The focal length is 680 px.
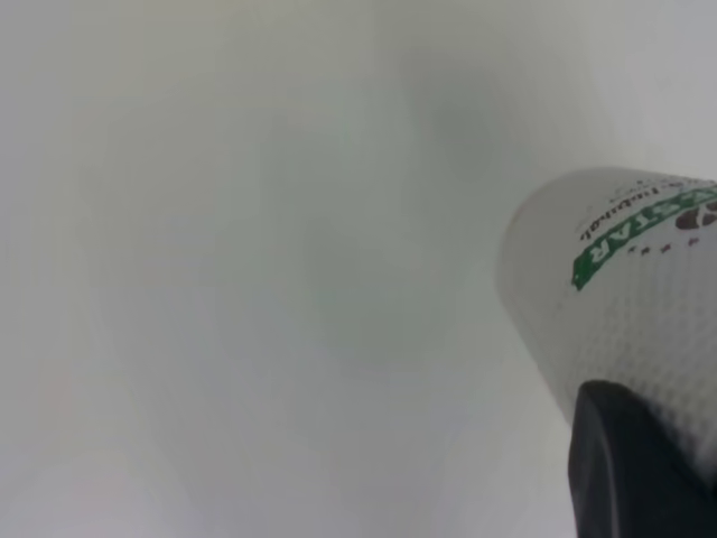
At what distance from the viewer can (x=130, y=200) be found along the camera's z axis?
1.241 ft

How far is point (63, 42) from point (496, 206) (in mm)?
251

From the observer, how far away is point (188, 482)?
38.6 centimetres

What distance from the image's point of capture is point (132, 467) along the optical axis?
1.285 ft

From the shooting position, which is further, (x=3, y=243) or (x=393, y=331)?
(x=3, y=243)

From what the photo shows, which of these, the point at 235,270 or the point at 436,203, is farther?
the point at 235,270

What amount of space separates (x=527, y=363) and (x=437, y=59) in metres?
0.157

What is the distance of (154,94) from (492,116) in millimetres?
179

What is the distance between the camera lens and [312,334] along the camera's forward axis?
365 millimetres

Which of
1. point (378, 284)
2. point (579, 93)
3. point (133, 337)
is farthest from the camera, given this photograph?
point (133, 337)

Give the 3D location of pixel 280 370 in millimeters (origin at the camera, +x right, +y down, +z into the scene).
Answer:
(-46, 50, 370)

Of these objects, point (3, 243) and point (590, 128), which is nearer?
point (590, 128)

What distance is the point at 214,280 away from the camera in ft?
1.224

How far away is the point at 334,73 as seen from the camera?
1.149ft

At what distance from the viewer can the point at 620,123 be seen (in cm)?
32.7

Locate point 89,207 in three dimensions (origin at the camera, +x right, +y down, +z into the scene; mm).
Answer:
(-153, -39, 383)

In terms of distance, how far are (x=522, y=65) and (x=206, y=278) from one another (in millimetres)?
196

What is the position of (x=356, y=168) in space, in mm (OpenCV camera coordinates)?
(-5, -56, 353)

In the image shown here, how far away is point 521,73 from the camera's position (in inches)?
13.13

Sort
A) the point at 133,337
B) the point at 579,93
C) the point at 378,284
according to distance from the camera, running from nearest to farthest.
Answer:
1. the point at 579,93
2. the point at 378,284
3. the point at 133,337

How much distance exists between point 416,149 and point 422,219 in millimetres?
35

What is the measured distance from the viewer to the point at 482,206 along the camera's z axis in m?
0.343

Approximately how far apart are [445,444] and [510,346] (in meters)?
0.062
